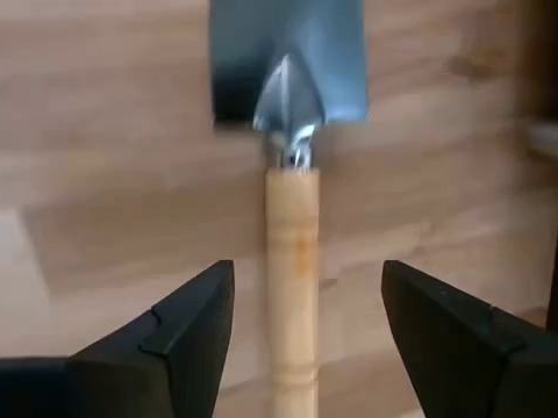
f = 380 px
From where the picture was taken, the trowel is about 4 inches away.
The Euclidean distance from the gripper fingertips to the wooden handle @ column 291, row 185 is 1 inch.
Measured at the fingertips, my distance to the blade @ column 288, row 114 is 2 inches.
